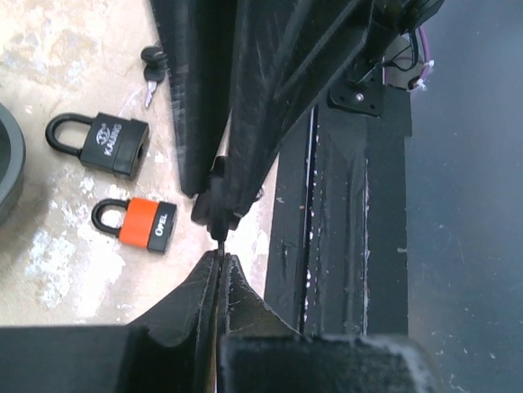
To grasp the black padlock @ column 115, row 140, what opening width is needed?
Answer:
Looks like 5.2 centimetres.
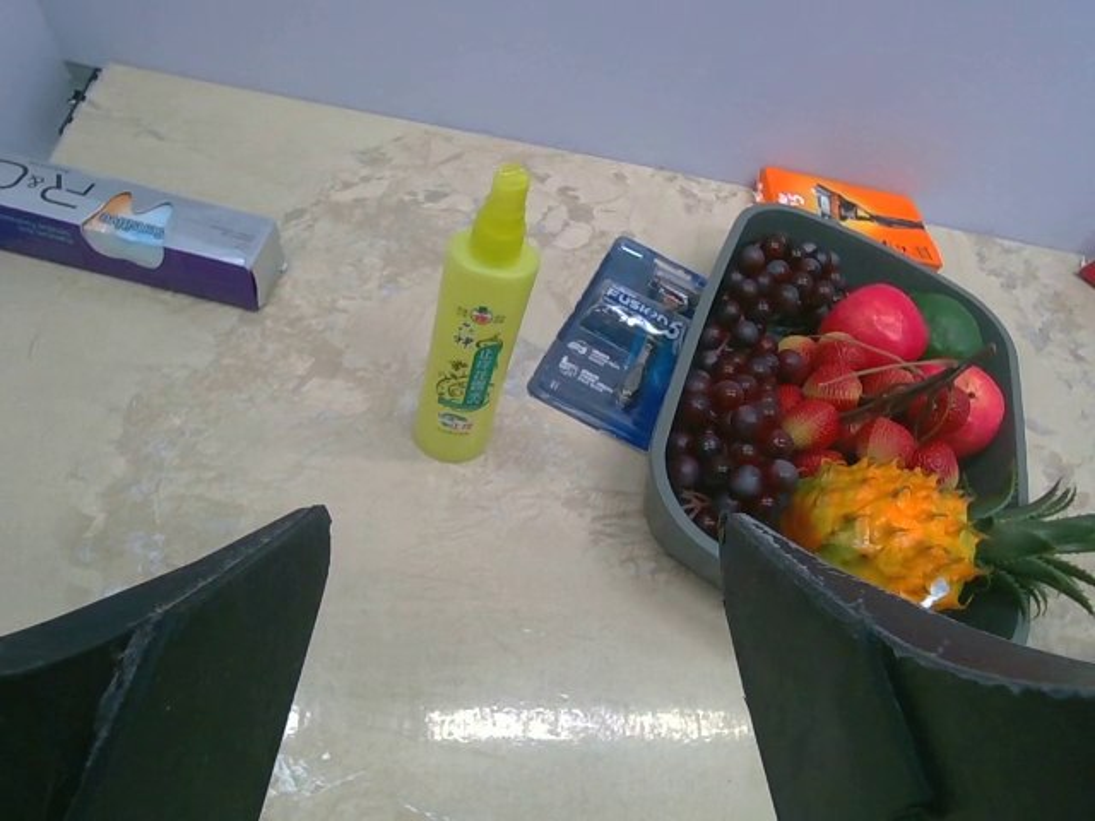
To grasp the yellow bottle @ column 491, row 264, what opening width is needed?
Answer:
Looks like 4.0 centimetres.
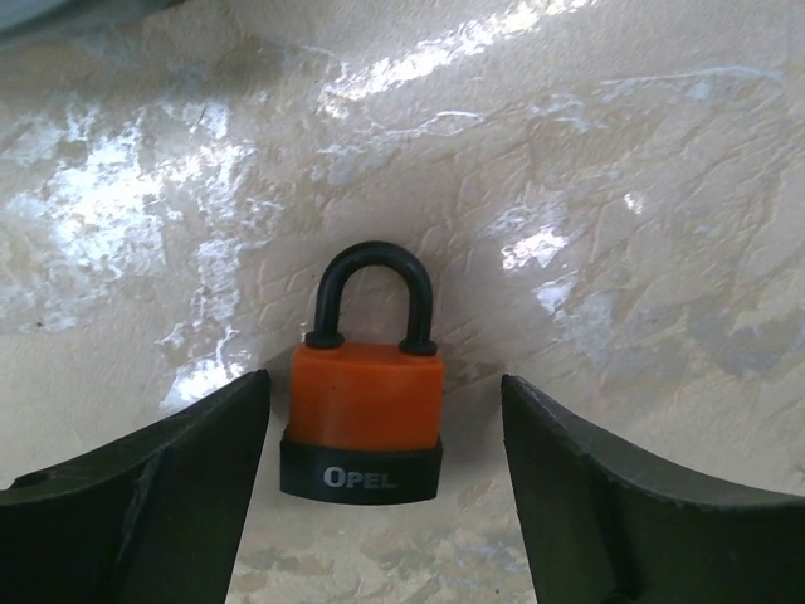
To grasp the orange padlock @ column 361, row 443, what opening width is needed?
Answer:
Looks like 4.1 centimetres.
